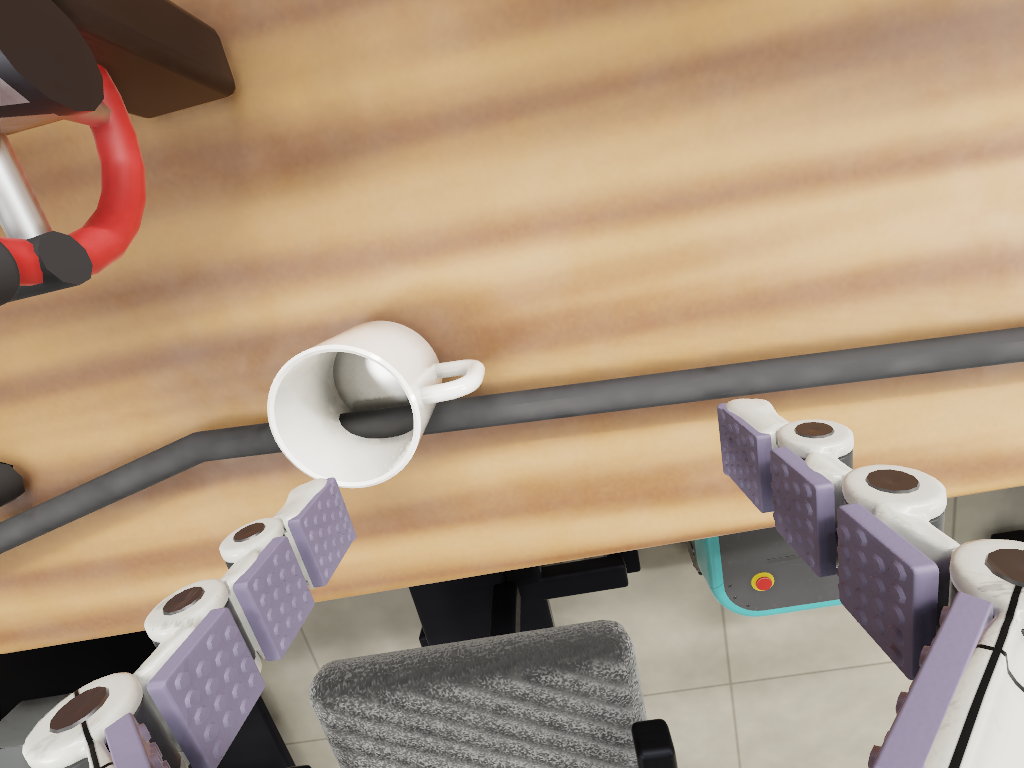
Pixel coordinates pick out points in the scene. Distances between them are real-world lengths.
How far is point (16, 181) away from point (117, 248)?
0.136 feet

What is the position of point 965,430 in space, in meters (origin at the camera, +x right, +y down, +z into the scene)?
(0.346, 0.035, 0.364)

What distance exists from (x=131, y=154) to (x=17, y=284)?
0.11 m

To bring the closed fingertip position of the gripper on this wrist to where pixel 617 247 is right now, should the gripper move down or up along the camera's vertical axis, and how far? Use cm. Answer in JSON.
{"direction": "up", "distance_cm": 12.2}

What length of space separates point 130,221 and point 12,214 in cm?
5.0

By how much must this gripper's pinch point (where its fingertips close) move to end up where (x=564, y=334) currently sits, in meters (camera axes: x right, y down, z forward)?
(0.034, -0.064, 0.204)

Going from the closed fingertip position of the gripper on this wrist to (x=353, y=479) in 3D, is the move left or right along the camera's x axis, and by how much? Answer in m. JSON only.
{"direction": "left", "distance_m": 0.102}

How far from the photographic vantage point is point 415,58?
11.83 inches

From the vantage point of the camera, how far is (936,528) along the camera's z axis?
78 millimetres

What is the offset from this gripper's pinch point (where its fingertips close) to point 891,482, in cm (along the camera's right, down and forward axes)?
(6.5, -1.0, -6.0)

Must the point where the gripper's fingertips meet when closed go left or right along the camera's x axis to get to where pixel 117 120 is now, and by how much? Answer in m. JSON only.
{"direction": "left", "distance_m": 0.201}

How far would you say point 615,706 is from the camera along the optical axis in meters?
0.71

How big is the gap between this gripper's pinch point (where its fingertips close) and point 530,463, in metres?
0.24

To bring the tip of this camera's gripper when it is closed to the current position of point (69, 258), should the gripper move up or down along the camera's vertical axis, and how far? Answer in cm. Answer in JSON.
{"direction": "up", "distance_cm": 7.9}

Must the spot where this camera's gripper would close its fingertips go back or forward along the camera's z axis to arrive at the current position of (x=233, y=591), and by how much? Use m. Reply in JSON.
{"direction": "back", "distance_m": 0.041}

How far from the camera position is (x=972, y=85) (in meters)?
0.30

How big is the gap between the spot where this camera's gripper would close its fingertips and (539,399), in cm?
19.0

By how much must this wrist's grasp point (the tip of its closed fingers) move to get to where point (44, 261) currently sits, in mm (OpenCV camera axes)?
(-187, -75, 39)

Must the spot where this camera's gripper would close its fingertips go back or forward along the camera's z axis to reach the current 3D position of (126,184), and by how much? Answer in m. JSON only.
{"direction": "forward", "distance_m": 0.090}

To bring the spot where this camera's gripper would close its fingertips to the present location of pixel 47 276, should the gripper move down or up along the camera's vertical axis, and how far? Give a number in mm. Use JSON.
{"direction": "up", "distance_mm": 70}
